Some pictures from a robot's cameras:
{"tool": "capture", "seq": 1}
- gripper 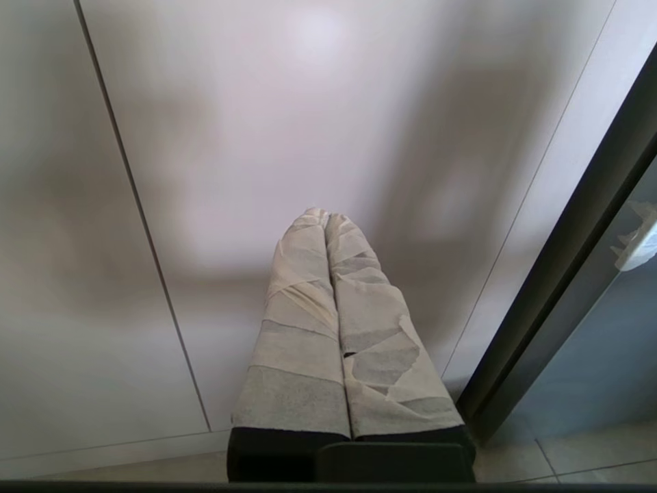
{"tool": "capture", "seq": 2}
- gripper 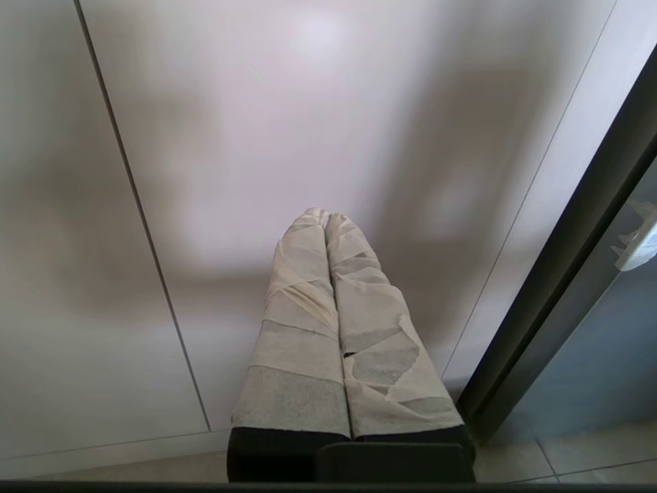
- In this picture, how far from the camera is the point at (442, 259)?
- 0.635 metres
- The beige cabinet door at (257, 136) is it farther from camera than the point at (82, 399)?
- Nope
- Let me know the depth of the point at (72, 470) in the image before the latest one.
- 0.862 metres
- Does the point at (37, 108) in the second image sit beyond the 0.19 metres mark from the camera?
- Yep
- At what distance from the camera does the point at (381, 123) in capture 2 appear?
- 0.455 metres
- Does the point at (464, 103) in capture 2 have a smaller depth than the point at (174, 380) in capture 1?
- Yep
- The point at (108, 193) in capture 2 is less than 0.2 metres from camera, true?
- Nope
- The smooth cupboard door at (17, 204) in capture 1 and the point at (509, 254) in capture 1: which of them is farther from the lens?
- The point at (509, 254) in capture 1
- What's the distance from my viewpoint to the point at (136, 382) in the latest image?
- 0.683 metres
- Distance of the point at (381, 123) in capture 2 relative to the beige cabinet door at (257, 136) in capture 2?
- 0.124 metres
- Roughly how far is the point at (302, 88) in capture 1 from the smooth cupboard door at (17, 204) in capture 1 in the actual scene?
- 0.299 metres
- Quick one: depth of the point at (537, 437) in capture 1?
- 1.018 metres
